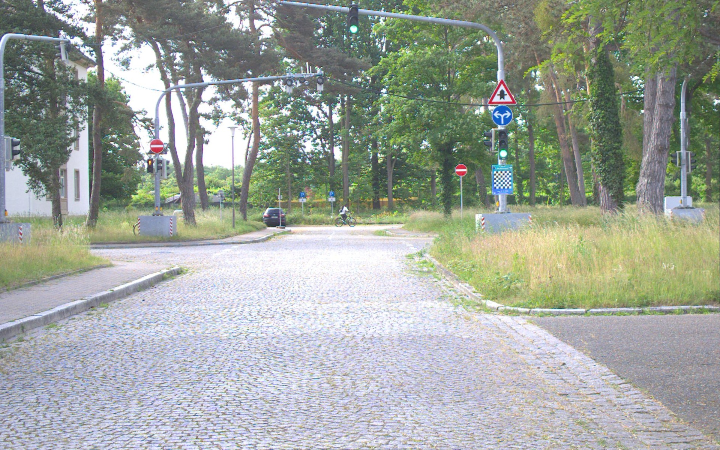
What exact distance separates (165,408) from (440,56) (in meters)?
55.4

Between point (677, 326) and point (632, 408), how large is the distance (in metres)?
5.93

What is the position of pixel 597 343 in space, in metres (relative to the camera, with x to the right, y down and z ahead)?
(2.58, 1.32, 13.80)

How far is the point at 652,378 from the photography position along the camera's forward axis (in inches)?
433

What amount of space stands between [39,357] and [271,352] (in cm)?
242

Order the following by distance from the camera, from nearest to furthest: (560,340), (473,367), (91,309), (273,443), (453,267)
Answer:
(273,443), (473,367), (560,340), (91,309), (453,267)

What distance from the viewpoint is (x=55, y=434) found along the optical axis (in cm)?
856

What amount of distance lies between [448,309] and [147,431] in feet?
33.4

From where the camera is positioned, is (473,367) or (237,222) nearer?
(473,367)

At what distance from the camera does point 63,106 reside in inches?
2066

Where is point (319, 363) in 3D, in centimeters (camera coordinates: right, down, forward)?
(-36, 132, 1192)

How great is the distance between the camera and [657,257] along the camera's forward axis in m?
18.3

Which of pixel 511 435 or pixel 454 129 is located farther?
pixel 454 129

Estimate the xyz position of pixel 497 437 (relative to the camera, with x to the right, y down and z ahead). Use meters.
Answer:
(0.91, 1.41, 8.38)

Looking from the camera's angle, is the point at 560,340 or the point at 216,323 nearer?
the point at 560,340

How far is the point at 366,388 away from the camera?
10395mm

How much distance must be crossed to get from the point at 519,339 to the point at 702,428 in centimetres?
566

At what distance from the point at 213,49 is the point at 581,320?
42120 mm

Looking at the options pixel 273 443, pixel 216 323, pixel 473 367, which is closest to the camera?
pixel 273 443

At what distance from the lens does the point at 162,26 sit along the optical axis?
55.6 metres

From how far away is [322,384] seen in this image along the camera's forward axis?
10547mm

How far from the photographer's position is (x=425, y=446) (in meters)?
8.02

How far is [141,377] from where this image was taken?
11108 mm
